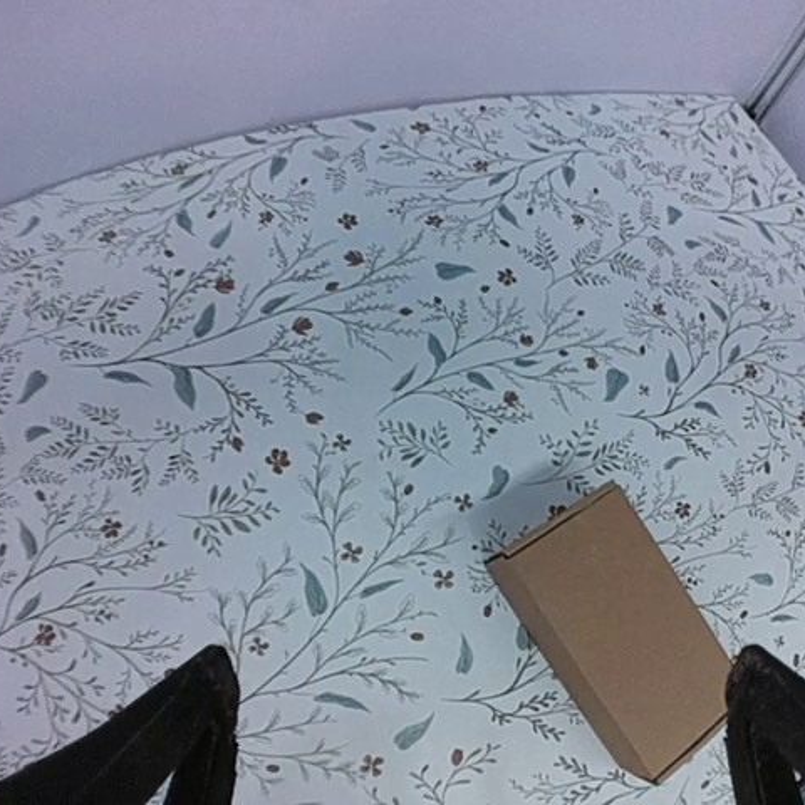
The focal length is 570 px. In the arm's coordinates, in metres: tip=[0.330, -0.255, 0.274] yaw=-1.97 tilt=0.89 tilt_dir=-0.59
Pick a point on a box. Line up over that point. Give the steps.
Box: at (599, 599)
Where the gripper would land: (383, 653)
Error right in the image ≈ 0.124 m
Error up in the image ≈ 0.034 m
Image right, in the arm's axes = (cos(yaw), sin(yaw)) = (cos(-1.97), sin(-1.97)) = (-0.389, -0.921)
Image up, in the arm's axes = (-sin(yaw), cos(yaw)) = (0.921, -0.389)
Move = error right * image right + error up * image up = 0.124 * (-0.389, -0.921) + 0.034 * (0.921, -0.389) = (-0.017, -0.127) m
Target = tip + move = (0.330, -0.255) + (-0.017, -0.127) = (0.313, -0.382) m
Length of the move = sqrt((-0.017)^2 + (-0.127)^2) = 0.128 m
Lined up before the move (within 0.02 m)? 0.128 >= 0.02, so no
